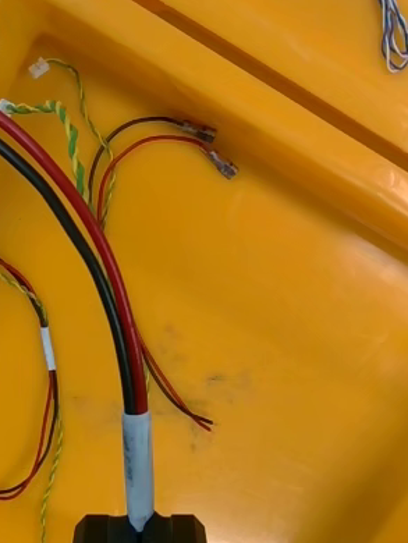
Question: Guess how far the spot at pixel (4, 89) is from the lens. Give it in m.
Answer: approximately 0.240 m

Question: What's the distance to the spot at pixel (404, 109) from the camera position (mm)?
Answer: approximately 214 mm

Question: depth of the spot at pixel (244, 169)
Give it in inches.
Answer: approximately 10.8 in

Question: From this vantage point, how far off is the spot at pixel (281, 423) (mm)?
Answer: approximately 311 mm

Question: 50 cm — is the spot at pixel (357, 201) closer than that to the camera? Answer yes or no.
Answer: yes

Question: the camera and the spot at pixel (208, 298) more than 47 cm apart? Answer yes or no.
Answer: no

